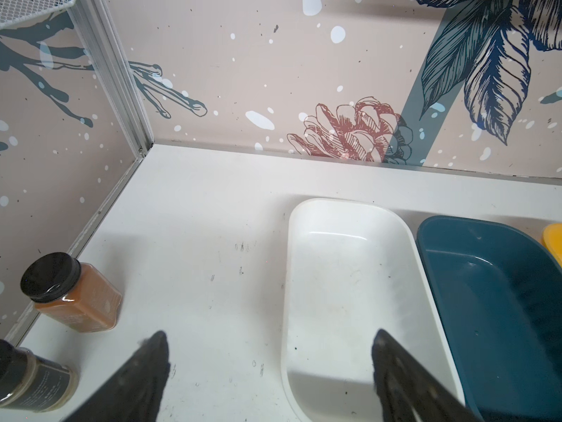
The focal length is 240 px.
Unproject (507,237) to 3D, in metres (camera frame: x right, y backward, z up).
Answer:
(0.310, -0.345, -0.035)

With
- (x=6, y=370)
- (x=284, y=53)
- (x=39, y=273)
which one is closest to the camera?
(x=6, y=370)

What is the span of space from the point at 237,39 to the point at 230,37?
0.036ft

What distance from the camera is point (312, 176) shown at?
0.473 metres

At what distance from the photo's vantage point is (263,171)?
1.554 ft

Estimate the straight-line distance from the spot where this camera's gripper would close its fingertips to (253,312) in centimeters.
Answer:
22.7

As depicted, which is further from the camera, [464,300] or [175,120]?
[175,120]

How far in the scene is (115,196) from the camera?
0.460m

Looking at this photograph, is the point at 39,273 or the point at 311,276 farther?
the point at 311,276

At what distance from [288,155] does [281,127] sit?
0.193 feet

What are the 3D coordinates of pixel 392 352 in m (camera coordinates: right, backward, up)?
(0.038, -0.084, -0.046)

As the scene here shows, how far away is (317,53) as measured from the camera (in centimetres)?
40.9

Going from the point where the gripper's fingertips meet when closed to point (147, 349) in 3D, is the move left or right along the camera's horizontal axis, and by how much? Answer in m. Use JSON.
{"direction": "left", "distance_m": 0.041}

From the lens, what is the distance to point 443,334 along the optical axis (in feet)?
0.807

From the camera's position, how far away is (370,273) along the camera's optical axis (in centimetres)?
35.1

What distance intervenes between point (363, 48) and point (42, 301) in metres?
0.524

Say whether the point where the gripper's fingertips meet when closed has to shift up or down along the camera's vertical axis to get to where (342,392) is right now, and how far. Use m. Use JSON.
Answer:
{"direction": "down", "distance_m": 0.135}

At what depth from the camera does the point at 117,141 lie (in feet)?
1.559

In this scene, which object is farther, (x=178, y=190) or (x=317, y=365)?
(x=178, y=190)

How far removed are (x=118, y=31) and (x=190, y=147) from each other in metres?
0.223

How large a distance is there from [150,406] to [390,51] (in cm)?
50.5

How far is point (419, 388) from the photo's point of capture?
71mm

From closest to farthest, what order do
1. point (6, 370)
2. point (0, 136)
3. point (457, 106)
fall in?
1. point (6, 370)
2. point (0, 136)
3. point (457, 106)

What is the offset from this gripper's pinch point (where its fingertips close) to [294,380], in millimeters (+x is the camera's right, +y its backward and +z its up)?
(19, -169, -126)

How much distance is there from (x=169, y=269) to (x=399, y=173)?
0.456 meters

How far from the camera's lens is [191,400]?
0.249 m

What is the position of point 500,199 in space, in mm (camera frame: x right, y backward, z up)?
(413, -470, 21)
